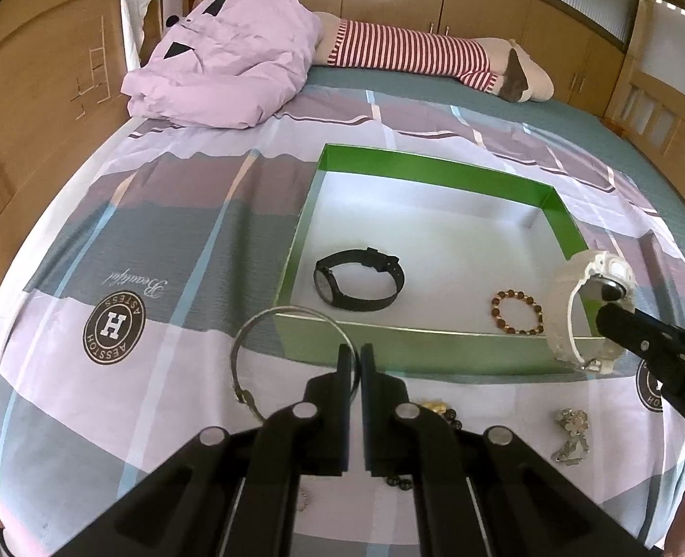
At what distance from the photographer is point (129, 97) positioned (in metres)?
0.441

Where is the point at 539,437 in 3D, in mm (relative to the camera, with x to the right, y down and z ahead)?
(165, 136, 185)

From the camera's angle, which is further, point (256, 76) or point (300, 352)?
point (256, 76)

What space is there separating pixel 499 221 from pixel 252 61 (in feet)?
1.770

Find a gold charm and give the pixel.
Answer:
[437,408]

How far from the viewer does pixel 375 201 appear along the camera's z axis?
341 mm

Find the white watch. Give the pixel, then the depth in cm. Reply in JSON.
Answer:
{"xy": [592, 308], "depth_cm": 20.8}

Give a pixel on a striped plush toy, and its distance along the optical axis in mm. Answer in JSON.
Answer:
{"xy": [412, 58], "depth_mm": 746}

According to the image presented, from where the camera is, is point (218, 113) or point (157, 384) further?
point (218, 113)

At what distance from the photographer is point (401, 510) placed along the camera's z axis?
0.521 ft

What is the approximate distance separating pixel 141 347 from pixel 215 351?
0.081 metres

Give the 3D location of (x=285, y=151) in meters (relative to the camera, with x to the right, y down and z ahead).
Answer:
(-0.086, -0.190, 0.415)

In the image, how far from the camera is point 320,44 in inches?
27.24

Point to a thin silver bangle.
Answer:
(257, 357)

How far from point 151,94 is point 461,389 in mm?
618

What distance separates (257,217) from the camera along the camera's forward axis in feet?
1.059

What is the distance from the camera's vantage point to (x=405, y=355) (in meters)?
0.199

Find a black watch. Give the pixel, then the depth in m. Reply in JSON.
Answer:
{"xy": [359, 282], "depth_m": 0.275}

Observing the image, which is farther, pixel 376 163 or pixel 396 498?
pixel 376 163

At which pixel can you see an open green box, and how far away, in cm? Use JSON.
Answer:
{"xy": [432, 172], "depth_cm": 30.2}

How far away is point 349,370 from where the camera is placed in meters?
0.104

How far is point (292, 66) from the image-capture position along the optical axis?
0.516 m

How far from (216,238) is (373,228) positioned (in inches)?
6.63
